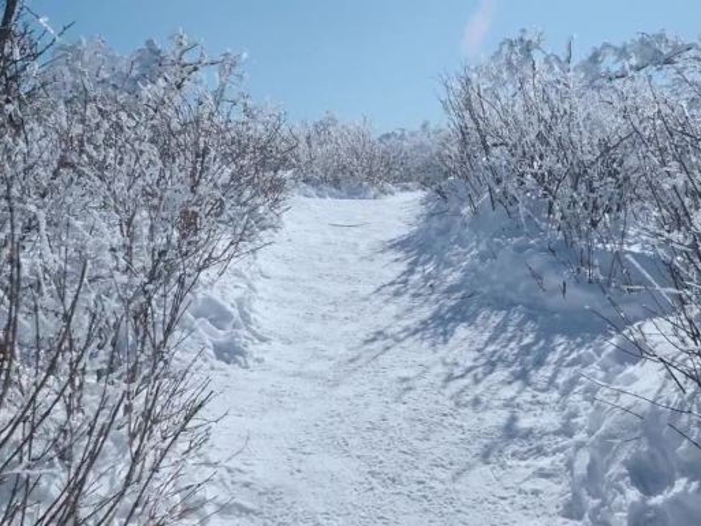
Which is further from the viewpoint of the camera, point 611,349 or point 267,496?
point 611,349

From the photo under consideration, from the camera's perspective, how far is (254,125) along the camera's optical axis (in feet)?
31.3

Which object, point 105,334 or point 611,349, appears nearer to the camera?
point 105,334

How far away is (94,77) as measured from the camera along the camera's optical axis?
6096 mm

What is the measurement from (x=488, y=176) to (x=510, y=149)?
0.47m

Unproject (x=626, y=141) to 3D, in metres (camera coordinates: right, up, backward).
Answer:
(2.76, 1.21, -5.97)

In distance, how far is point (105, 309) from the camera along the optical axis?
7.59ft

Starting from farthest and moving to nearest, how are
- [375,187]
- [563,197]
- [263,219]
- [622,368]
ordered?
[375,187] → [263,219] → [563,197] → [622,368]

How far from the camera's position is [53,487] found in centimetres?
222

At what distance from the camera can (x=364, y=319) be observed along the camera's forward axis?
17.1 feet

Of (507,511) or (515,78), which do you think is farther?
(515,78)

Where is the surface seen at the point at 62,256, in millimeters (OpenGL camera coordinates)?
(-1301, 31, -2776)

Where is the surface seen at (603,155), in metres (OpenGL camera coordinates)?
(2.21, 0.94, -5.23)

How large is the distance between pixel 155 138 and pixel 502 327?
393 cm

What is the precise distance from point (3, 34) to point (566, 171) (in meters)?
4.67

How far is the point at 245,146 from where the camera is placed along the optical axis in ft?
25.1

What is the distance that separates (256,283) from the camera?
581 centimetres

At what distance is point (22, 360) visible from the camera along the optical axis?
2.65m

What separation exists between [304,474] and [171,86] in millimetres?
3689

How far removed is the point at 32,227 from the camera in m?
3.30

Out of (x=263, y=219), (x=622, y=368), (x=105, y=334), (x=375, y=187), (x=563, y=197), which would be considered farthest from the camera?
(x=375, y=187)

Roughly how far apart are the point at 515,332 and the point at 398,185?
1496 centimetres

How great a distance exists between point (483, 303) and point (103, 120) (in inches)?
138
